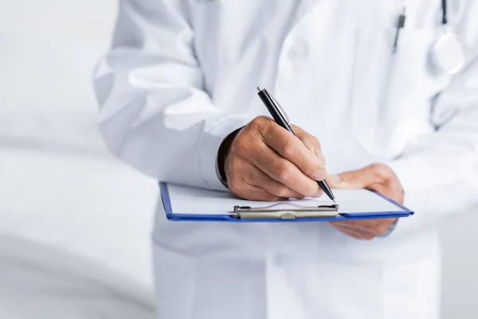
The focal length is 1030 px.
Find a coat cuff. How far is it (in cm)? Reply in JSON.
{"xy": [213, 147], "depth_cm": 106.0}
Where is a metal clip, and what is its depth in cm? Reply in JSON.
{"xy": [286, 211], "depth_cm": 92.1}
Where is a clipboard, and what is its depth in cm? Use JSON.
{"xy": [274, 211], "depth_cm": 92.5}
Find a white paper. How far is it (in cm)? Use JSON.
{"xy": [228, 202], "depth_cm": 99.2}
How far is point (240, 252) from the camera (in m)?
1.147
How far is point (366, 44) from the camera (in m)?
1.159
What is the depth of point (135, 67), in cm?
119.1
